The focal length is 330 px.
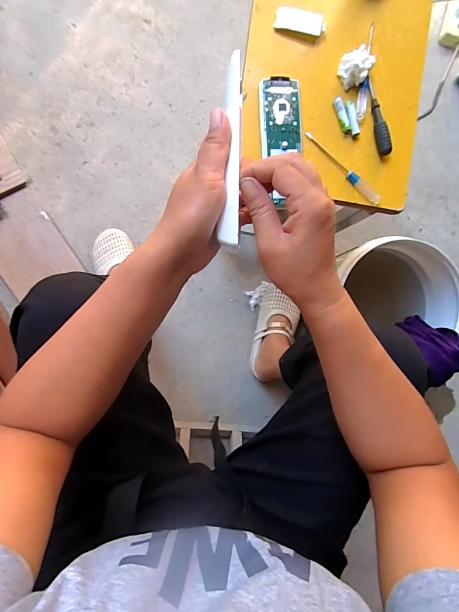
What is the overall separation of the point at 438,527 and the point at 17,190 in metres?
0.96

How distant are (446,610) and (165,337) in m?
0.69

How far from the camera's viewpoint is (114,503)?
0.35 m

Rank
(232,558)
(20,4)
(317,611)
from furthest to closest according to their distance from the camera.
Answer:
(20,4) > (232,558) > (317,611)

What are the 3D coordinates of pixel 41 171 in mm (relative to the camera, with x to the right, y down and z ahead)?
(-451, -322, 791)

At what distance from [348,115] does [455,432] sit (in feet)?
2.88

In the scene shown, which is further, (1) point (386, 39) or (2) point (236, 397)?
(2) point (236, 397)

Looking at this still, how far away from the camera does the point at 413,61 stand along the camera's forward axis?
1.381 ft

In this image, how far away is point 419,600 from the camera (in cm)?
21.4

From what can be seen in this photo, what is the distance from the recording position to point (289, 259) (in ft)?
0.86

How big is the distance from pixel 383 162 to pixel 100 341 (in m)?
0.40

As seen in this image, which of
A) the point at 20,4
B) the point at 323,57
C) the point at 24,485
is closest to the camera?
the point at 24,485

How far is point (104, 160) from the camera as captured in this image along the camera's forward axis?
0.81 metres

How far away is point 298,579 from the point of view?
222 millimetres

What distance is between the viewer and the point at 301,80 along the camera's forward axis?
41.1cm

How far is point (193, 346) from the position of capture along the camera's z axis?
2.717 feet

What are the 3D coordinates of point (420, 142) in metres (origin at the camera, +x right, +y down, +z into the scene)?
(0.512, -0.437, 0.881)

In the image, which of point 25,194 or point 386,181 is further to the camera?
point 25,194

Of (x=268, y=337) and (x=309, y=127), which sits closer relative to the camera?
(x=309, y=127)

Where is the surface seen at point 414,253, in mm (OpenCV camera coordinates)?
(380, -107, 677)

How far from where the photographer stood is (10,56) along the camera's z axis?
0.78 meters

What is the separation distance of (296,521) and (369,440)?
178mm

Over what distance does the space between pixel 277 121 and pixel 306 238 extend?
0.730 feet
